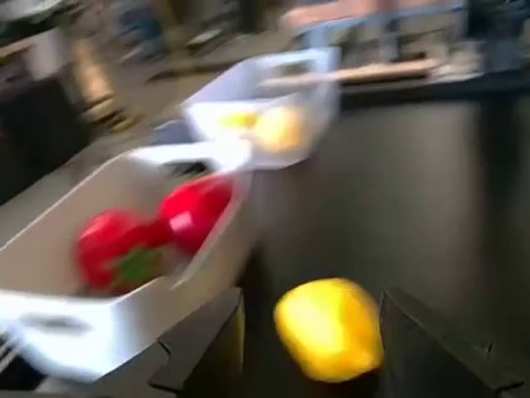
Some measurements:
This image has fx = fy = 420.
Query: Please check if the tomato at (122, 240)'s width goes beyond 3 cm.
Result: Yep.
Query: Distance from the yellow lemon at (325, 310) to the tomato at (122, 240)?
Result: Approximately 168 mm.
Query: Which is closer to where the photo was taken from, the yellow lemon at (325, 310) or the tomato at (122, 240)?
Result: The yellow lemon.
